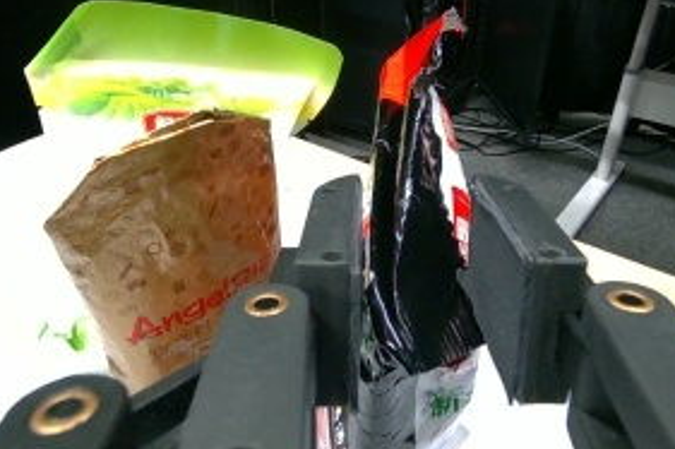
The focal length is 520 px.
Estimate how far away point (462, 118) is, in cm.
201.3
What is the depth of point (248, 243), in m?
0.22
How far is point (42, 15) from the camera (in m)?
1.13
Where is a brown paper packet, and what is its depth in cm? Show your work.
Position in the image: (162, 229)
Edge pixels: (83, 292), (274, 197)
Apparent span = √((274 − 83)² + (292 − 197)²) = 213 px
Actual span ≈ 8.1 cm
Depth = focal length × actual span ÷ apparent span = 520 × 8.1 ÷ 213 = 19.8 cm
